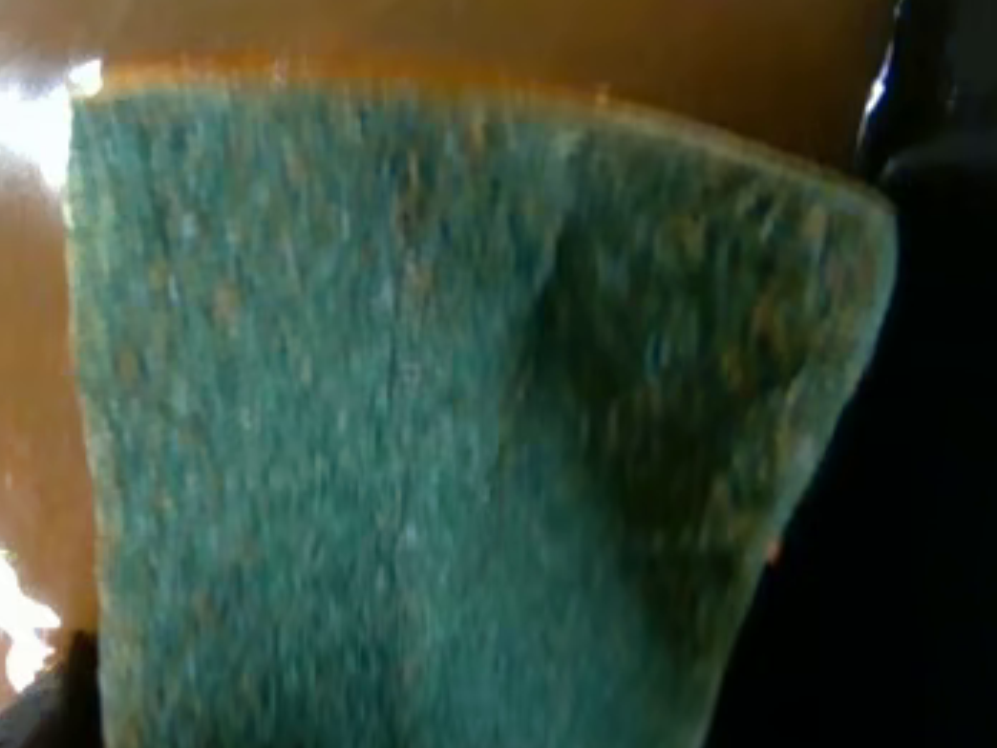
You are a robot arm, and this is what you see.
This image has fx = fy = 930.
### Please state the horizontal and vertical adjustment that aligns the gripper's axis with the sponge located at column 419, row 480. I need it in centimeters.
right: 0.5 centimetres, up: 3.5 centimetres

